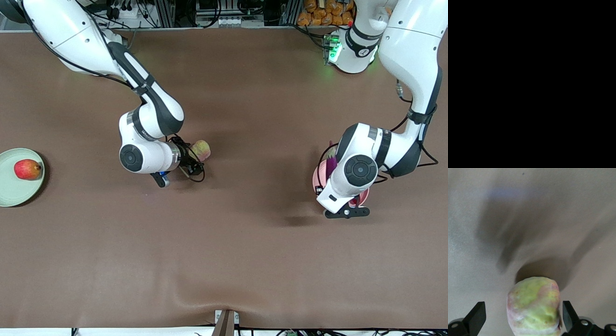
**Tell me whether the yellow-green fruit at pixel [534, 308] is left or right of the end effector. Tell me briefly.**
Right, that's it.

**From the camera, how far is the yellow-green fruit at pixel [534, 308]? Tell me briefly.**
About 13.9 cm from the camera.

